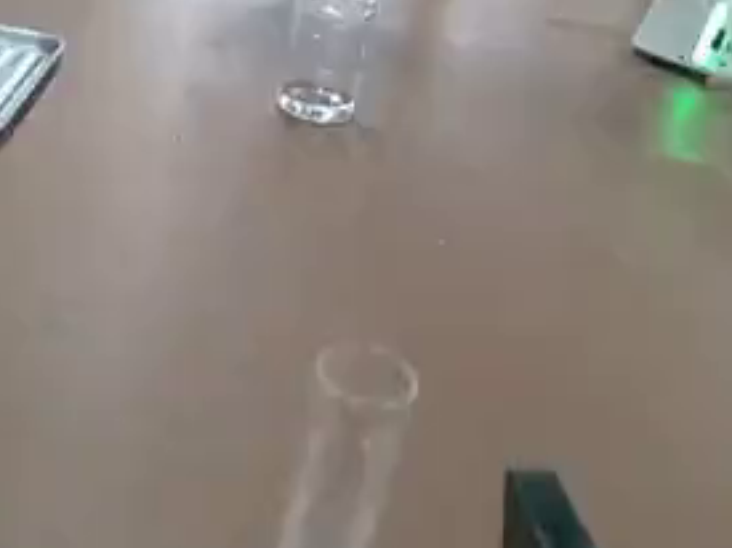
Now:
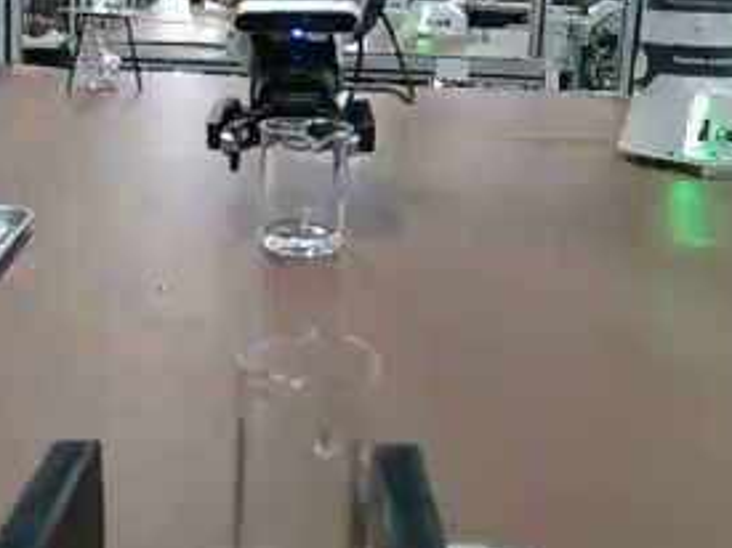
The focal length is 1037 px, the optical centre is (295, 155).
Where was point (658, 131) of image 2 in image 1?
[674, 34]
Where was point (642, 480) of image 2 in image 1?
[592, 387]
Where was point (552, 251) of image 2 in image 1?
[549, 148]
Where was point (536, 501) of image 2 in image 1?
[496, 394]
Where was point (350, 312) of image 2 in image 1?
[353, 187]
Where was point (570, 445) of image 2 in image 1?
[535, 346]
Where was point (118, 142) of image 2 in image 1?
out of view
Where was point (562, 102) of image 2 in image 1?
out of view
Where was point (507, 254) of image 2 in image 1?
[507, 145]
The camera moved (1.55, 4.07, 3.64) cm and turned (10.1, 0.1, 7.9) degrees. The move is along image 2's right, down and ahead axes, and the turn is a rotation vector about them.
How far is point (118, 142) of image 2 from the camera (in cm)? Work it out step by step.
In image 1: out of view, so can't triangulate
Depth ≈ 123.4 cm
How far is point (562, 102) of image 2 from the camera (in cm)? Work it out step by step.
In image 1: out of view, so can't triangulate
Depth ≈ 181.8 cm
